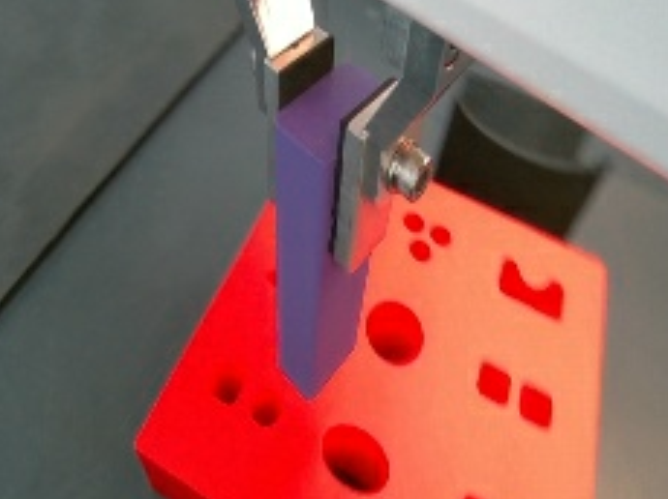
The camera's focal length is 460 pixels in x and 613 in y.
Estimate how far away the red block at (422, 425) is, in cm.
25.9
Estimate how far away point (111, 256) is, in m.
0.359
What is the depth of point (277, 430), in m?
0.248
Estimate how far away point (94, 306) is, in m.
0.337
